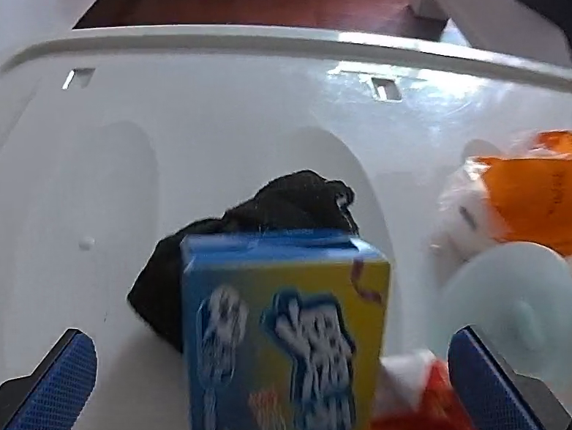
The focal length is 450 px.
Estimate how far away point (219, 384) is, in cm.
11.8
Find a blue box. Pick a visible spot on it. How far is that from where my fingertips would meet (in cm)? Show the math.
Where the fingertips would meet: pixel (274, 332), depth ≈ 13.1 cm
Blue box: pixel (283, 360), depth ≈ 11.8 cm
Forward = object depth - fingertip depth = 11.8 - 13.1 = -1.3 cm
Right of the fingertips ≈ 0.2 cm
Down from the fingertips ≈ 0.5 cm
Total distance = √(forward² + right² + down²) = √((-1.3)² + 0.2² + 0.5²) = 1.4 cm
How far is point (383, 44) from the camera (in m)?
0.360
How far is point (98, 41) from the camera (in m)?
0.337
